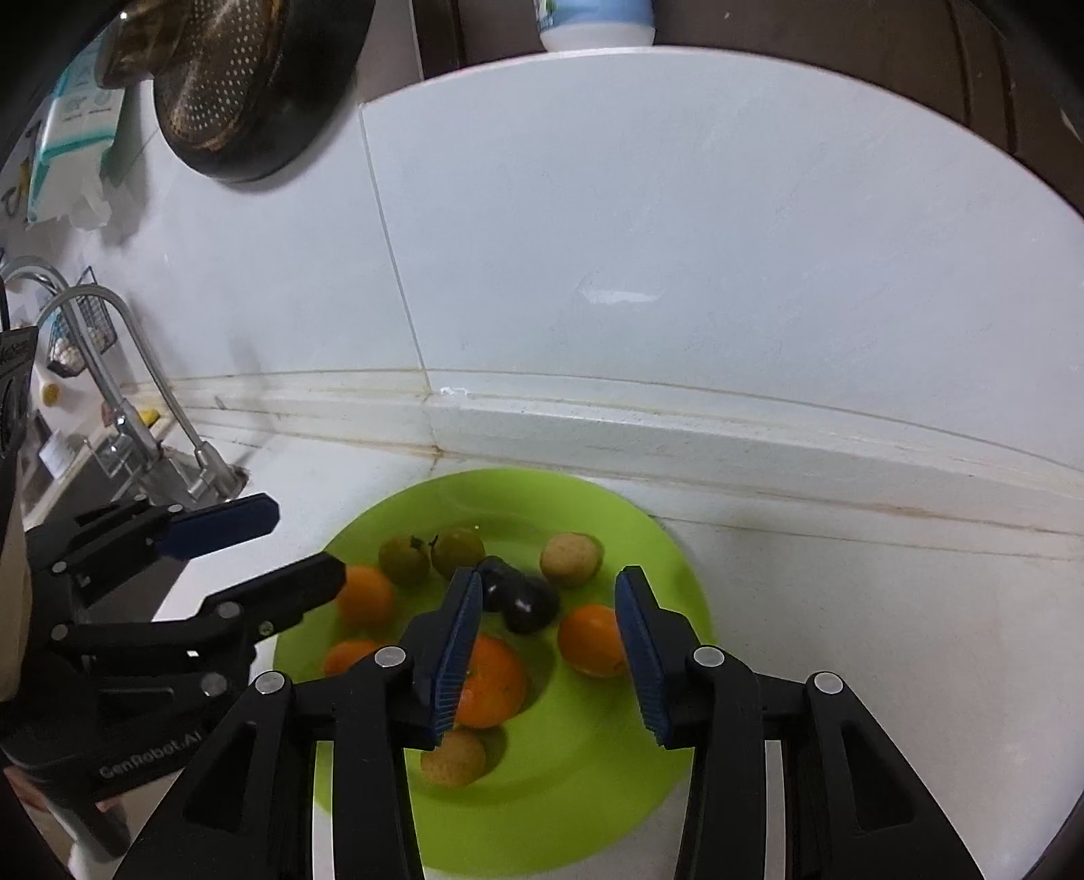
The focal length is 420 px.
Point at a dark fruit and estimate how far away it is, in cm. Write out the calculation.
Pixel: (532, 603)
Edge pixels: (503, 601), (559, 610)
Size in pixels = √((559 - 503)² + (610 - 601)²) = 57 px
True size ≈ 2.6 cm
Distance = focal length × true size / size in pixels = 420 × 2.6 / 57 = 19.2 cm
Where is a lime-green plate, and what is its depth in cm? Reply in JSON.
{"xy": [577, 774], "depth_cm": 13.2}
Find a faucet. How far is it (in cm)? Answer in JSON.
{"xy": [216, 474], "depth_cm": 29.5}
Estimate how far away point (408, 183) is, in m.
0.178
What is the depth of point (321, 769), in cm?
12.9
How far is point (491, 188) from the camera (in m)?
0.173
